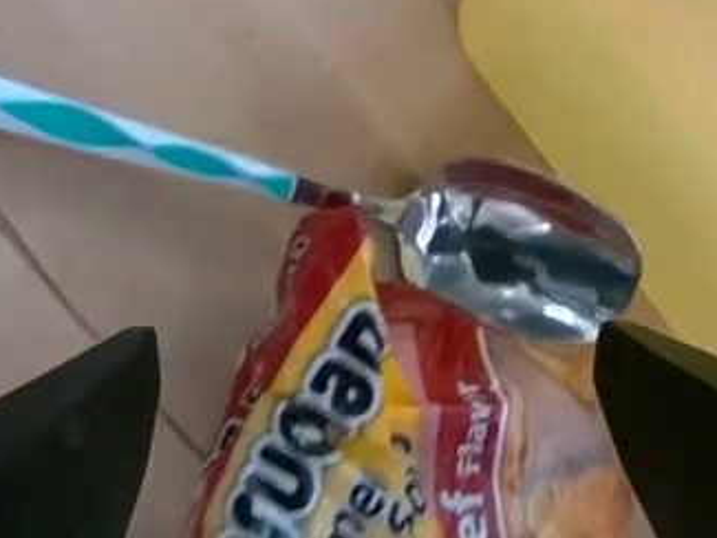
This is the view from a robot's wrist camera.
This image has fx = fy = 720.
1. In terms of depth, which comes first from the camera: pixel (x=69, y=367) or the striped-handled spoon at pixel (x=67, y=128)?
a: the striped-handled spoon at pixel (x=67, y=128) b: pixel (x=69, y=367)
b
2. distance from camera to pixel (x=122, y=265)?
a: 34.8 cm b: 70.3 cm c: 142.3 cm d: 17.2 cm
d
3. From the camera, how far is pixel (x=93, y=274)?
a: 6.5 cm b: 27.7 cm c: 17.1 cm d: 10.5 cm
c
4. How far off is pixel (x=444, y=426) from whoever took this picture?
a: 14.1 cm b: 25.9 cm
a
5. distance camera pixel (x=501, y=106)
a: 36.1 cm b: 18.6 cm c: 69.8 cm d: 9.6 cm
b
